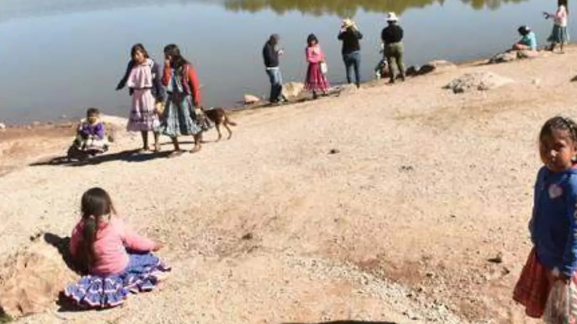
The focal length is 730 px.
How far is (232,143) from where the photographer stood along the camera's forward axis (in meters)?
11.4

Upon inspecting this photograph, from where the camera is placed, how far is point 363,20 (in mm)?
28019

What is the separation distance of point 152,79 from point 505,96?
5.86m

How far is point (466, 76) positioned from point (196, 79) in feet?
17.9

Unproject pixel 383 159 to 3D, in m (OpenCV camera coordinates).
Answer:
(1.20, -0.03, 9.23)

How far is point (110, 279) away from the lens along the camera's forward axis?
20.1 ft

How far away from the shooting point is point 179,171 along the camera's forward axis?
10.1 meters

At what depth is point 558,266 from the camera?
4.08 meters

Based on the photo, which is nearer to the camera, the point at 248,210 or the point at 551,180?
the point at 551,180

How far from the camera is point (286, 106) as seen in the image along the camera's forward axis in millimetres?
15106

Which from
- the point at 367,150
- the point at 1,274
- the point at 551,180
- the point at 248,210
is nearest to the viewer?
the point at 551,180

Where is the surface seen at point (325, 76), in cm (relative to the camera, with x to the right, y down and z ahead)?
(84, -196, 1671)

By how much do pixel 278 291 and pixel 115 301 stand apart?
134 cm

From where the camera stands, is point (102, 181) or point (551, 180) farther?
point (102, 181)

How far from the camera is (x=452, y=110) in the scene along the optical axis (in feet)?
37.7

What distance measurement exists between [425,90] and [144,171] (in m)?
5.92

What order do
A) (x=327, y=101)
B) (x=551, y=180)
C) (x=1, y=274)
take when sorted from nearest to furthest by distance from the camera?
(x=551, y=180), (x=1, y=274), (x=327, y=101)

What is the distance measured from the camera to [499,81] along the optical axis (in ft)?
43.0

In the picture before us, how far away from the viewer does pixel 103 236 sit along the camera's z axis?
6209mm

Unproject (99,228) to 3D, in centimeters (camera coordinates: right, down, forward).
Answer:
(-158, 56, 620)

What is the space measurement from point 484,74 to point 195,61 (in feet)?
36.7

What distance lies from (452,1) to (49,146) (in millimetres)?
22896

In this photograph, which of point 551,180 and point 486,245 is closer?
point 551,180
